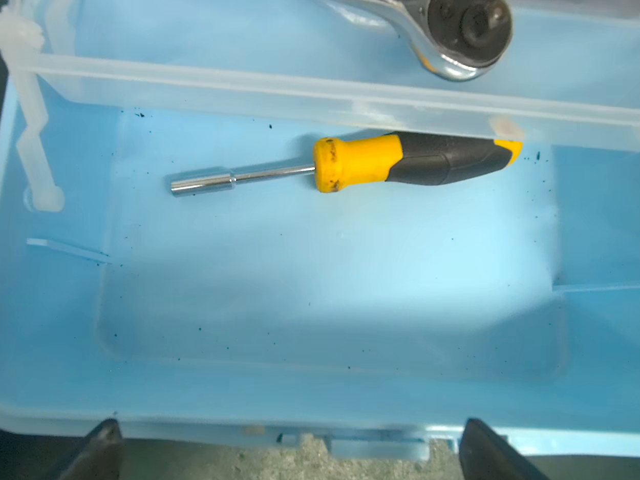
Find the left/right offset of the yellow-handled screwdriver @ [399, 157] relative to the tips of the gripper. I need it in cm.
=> right: 5.5
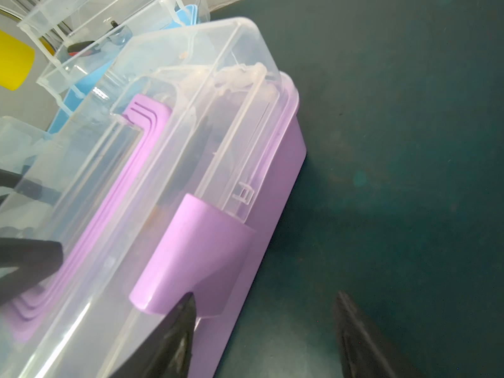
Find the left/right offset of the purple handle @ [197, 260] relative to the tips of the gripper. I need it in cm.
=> left: 3.0
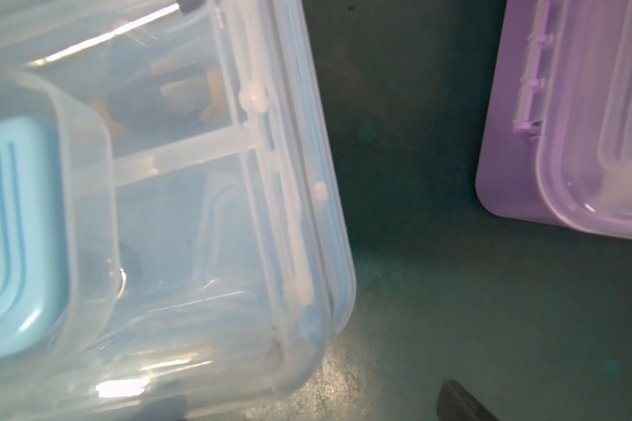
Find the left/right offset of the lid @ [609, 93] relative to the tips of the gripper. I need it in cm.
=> right: 11.2
